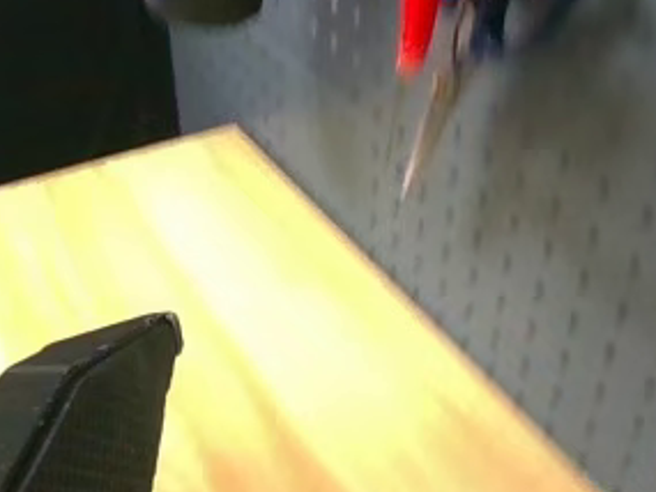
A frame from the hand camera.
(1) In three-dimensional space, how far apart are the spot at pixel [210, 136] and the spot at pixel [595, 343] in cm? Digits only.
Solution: 38
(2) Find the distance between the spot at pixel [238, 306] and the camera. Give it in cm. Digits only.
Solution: 53
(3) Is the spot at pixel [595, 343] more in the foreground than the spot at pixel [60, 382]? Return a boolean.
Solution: False
